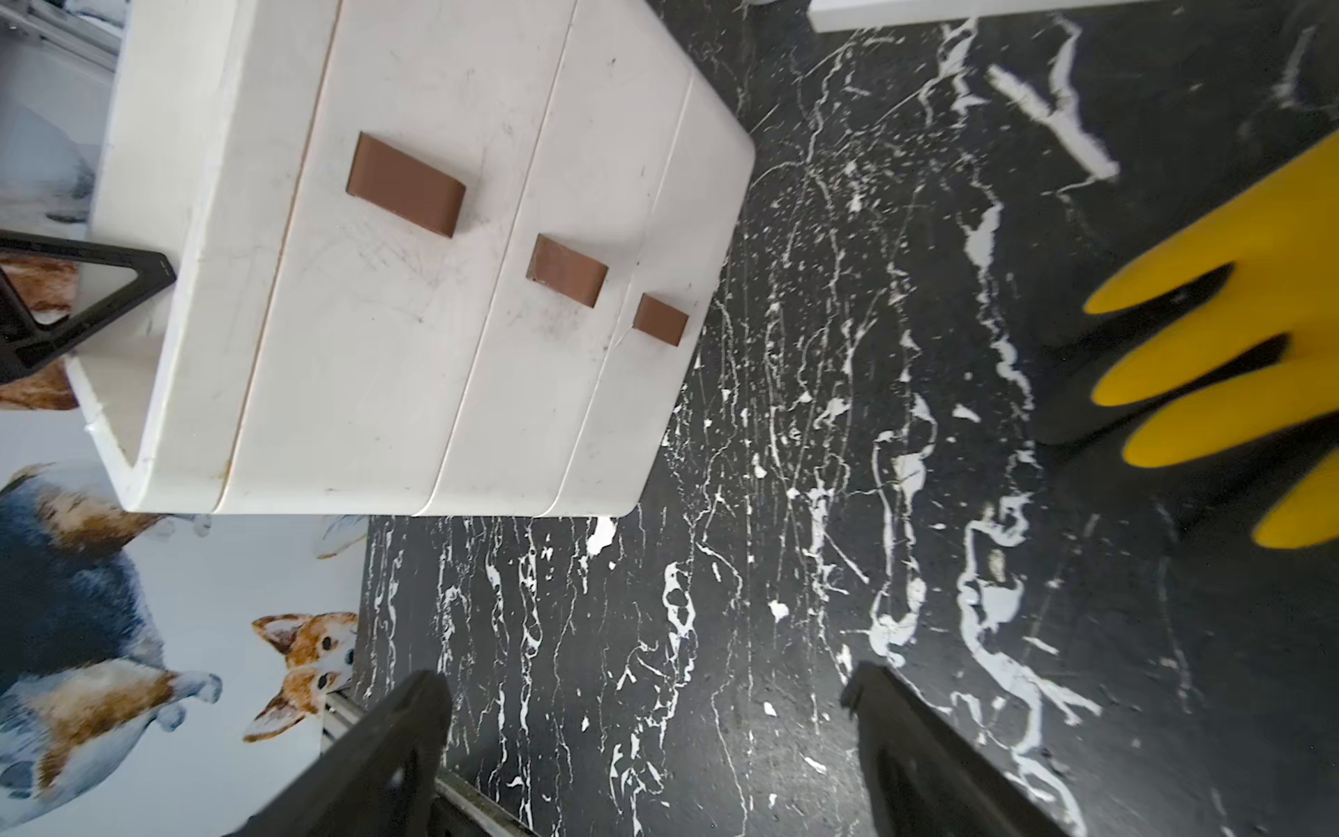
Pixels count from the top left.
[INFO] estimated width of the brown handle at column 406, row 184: 2.1 cm
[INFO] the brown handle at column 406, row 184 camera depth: 17.4 cm
